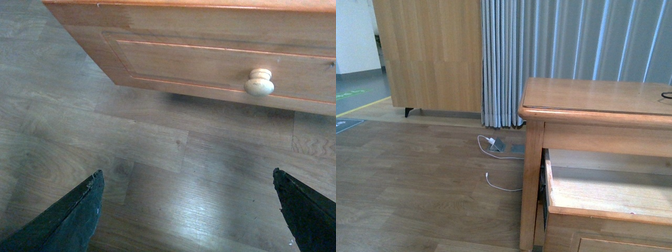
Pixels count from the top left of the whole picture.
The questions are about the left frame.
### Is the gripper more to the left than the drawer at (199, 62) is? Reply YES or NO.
YES

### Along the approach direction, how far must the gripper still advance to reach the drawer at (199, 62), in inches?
around 4.9 inches

